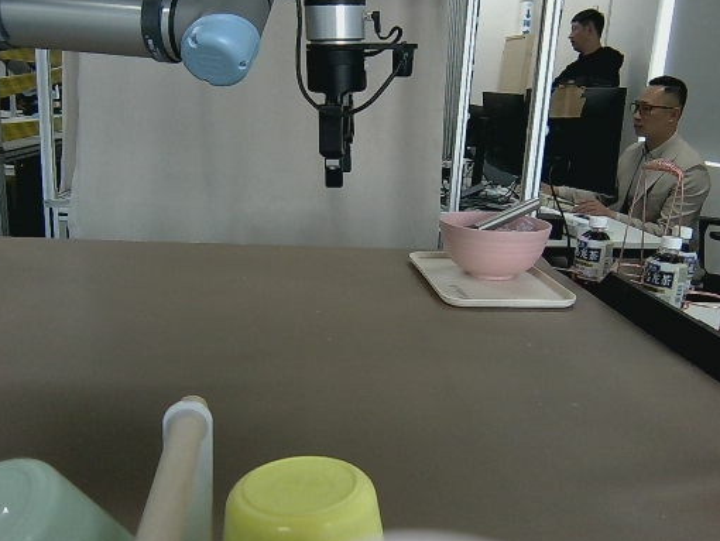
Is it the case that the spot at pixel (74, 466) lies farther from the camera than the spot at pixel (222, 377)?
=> no
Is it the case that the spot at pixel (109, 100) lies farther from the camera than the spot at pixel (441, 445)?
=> yes
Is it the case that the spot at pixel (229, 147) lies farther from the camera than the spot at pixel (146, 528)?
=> yes
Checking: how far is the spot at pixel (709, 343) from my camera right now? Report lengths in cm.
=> 80.0 cm
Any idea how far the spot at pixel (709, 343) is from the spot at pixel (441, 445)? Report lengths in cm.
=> 41.3 cm
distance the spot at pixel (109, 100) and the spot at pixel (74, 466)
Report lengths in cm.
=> 146.8 cm
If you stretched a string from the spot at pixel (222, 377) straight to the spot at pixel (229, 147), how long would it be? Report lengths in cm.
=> 124.8 cm
